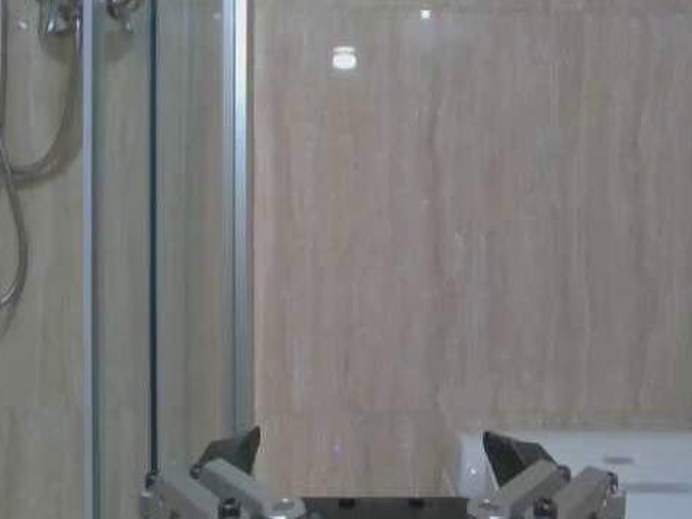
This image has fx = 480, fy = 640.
Looking through the camera, point (x=550, y=189) is about 36.2 inches away.
The distance from the camera to point (x=471, y=150) is 36.1 inches.
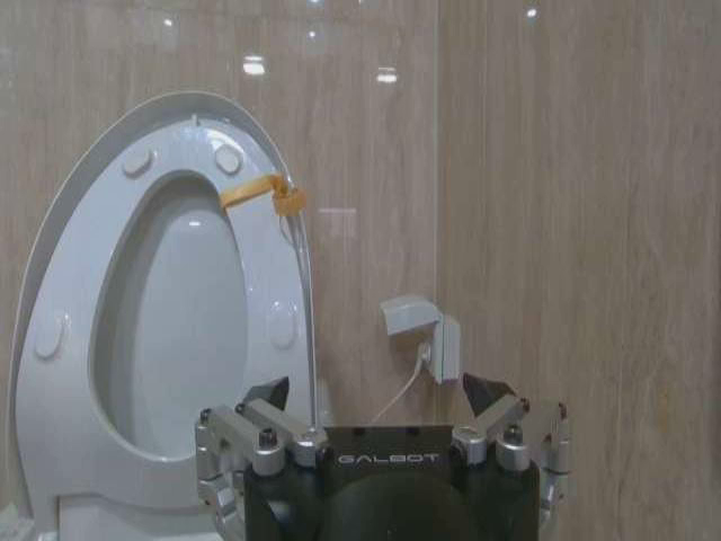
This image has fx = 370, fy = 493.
Looking through the camera, point (x=452, y=192) is about 33.5 inches away.
The distance from the camera to point (x=536, y=257) is 20.7 inches.
